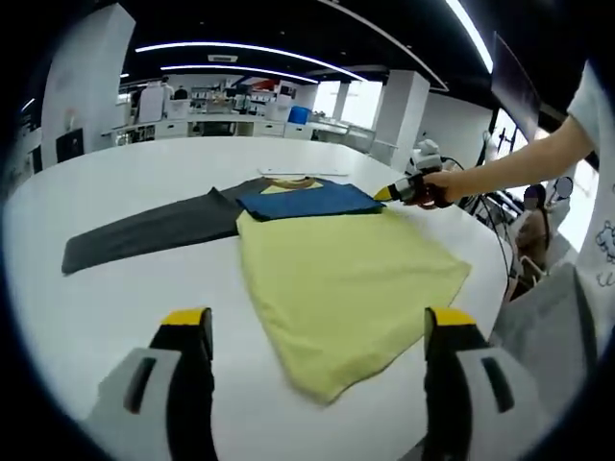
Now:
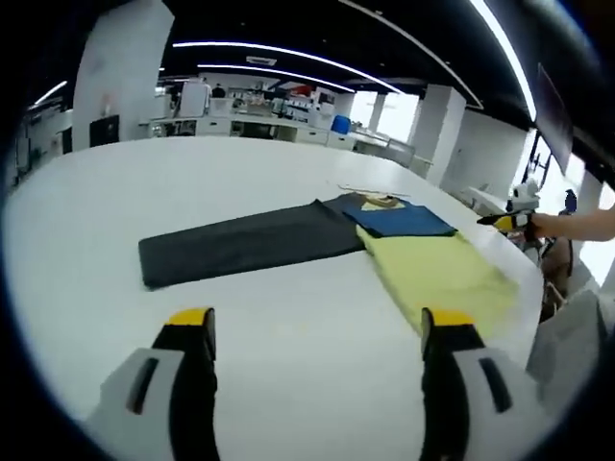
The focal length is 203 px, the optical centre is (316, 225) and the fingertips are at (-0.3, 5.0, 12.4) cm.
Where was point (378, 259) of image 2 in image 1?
[244, 244]
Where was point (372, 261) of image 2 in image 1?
[241, 246]
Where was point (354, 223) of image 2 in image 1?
[242, 208]
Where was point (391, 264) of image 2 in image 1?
[259, 249]
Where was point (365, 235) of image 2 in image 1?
[245, 219]
